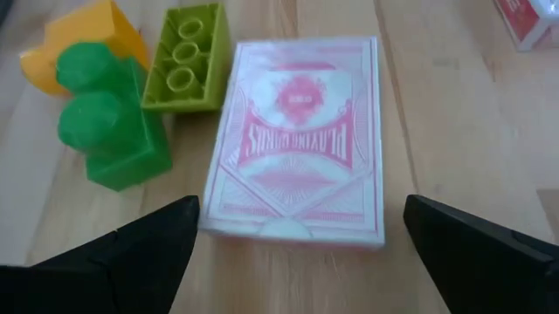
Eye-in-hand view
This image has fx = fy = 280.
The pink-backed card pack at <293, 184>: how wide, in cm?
Just about 6.6 centimeters.
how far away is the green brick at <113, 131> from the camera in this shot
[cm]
Somewhere near 11.0 centimeters.
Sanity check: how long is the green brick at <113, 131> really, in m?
around 0.068 meters
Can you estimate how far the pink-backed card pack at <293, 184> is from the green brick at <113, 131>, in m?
Best guess: 0.073 meters.
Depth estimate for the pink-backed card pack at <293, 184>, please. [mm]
The depth is 106 millimeters.
